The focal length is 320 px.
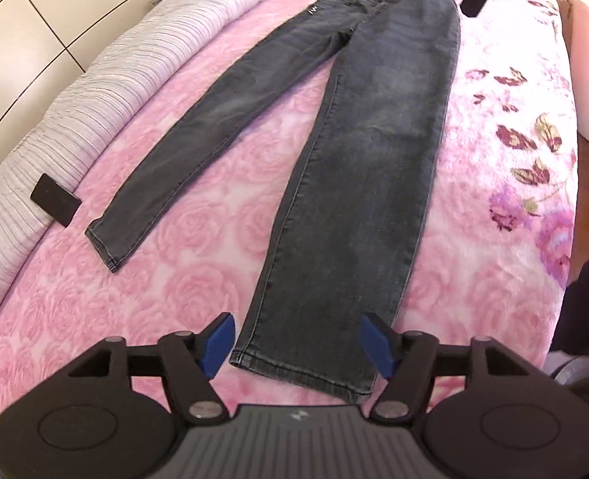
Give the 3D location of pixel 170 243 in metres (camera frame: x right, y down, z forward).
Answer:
(-0.182, 0.005, 0.435)

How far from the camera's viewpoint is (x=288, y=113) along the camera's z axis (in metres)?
0.50

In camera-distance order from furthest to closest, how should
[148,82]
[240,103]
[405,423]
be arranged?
[148,82] > [240,103] > [405,423]

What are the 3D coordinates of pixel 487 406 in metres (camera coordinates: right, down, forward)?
(0.044, 0.038, 0.054)

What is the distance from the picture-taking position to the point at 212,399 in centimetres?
6.3

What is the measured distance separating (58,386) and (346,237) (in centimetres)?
30.5

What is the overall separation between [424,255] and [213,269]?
9.86 inches

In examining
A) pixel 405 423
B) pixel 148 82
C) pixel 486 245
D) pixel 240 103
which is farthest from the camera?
pixel 148 82

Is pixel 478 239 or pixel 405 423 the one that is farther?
pixel 478 239

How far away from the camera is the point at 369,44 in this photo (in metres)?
0.49

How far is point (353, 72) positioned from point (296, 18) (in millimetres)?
390

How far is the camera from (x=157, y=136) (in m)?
0.61

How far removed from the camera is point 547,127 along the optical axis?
0.30 metres

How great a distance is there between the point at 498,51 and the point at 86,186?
929mm

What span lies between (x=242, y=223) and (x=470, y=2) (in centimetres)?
37.0

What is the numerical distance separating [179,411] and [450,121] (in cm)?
43.8

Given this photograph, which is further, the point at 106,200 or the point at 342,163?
the point at 106,200

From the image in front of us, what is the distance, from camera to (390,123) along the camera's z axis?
397 mm

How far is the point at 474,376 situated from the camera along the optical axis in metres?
0.07

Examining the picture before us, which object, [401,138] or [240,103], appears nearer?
[401,138]

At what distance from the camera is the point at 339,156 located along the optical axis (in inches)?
15.55

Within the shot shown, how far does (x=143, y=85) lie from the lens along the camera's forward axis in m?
0.70

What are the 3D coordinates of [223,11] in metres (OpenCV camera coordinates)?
(-0.236, -0.743, 0.805)
